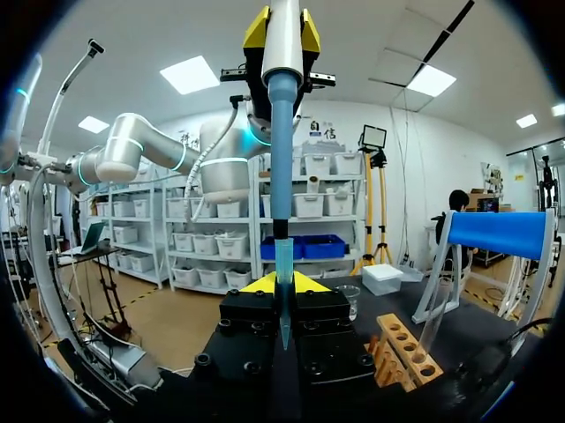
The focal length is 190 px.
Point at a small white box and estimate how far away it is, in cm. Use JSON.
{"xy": [319, 163], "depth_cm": 188.5}
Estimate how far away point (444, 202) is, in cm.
225.0
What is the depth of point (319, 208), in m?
1.780
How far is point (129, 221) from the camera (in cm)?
249.7
